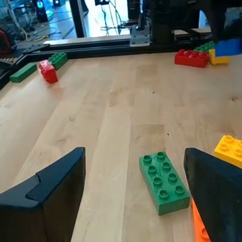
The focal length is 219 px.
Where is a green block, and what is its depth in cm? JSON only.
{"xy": [162, 181], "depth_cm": 22.3}
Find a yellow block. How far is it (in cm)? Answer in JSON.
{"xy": [232, 149], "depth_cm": 24.5}
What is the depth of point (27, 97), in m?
0.439
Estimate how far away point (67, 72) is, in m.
0.517
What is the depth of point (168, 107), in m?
0.355
